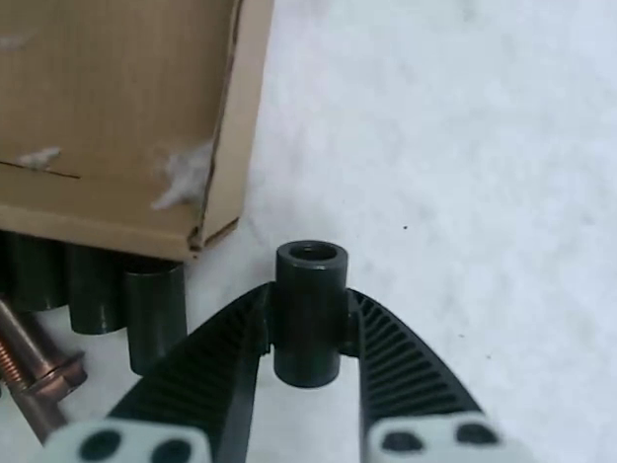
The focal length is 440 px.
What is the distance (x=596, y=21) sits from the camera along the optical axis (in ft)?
0.354

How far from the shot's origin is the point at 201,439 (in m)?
0.075

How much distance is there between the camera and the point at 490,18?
0.362 feet

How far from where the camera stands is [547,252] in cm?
12.3

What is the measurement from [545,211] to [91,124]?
12.8 centimetres

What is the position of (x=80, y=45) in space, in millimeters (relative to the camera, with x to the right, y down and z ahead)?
(-61, -50, 122)

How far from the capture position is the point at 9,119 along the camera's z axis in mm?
130

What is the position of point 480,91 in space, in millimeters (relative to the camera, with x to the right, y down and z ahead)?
(44, -36, 114)

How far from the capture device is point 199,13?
11.8 centimetres

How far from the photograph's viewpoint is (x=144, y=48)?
0.121 metres

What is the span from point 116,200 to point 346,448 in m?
0.104

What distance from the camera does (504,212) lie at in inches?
4.77

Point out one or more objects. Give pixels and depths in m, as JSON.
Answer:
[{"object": "sleeve", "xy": [311, 280], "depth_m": 0.109}]

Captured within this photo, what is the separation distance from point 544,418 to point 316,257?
0.088 metres
